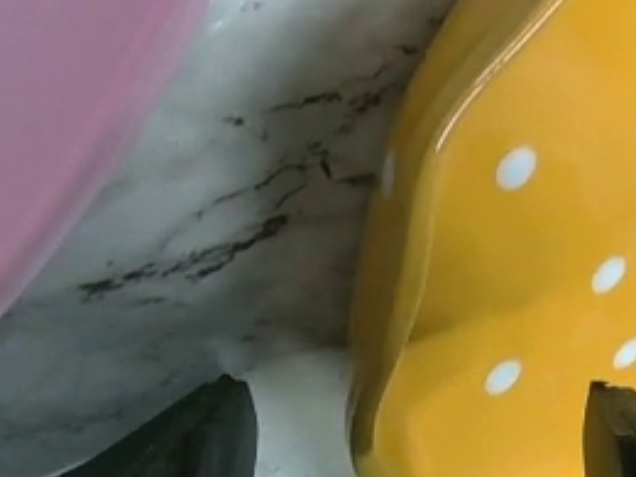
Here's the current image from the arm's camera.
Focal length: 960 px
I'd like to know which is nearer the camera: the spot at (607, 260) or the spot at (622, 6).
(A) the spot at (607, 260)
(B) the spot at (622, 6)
(B)
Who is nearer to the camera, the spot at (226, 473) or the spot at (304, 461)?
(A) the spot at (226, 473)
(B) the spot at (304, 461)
(A)
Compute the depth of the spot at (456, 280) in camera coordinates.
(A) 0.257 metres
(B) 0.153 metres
(B)
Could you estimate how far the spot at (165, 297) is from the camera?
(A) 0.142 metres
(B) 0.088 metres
(A)
